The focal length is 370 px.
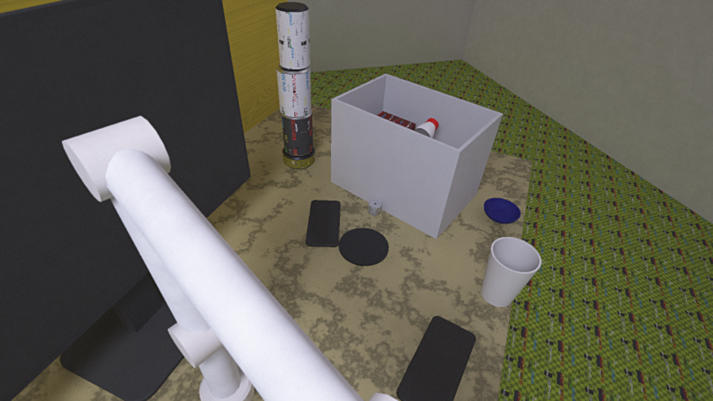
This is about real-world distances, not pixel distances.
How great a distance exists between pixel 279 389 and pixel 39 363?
1.371 feet

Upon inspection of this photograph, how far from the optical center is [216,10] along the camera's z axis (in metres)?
0.542

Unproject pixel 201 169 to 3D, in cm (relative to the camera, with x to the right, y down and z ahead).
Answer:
(-25.3, -5.0, 61.0)

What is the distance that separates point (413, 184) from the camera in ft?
2.495

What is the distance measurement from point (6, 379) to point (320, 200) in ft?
1.899

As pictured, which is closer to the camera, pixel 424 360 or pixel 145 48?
pixel 145 48

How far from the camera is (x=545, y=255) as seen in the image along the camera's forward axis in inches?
80.89

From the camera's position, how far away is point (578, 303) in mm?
1823

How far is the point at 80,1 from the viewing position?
372 millimetres

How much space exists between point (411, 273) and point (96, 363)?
529 millimetres

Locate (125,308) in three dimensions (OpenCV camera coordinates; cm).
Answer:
(-34.3, 16.0, 55.3)

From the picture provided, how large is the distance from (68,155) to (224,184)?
1.248 feet

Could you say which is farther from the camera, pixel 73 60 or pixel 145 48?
pixel 145 48

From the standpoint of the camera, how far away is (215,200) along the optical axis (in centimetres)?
66.7

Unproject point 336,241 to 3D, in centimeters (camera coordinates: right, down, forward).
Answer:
(-4.2, 8.4, 76.5)

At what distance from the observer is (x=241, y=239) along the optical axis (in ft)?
2.519

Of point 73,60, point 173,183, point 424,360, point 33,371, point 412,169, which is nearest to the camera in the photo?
point 173,183

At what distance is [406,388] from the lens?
1.794 feet

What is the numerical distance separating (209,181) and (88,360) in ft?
1.042

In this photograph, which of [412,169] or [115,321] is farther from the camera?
[412,169]

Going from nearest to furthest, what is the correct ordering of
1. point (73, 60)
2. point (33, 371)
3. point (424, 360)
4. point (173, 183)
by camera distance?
point (173, 183) → point (73, 60) → point (33, 371) → point (424, 360)

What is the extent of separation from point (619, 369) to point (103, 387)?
1.861 m

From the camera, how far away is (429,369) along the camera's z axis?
22.46 inches
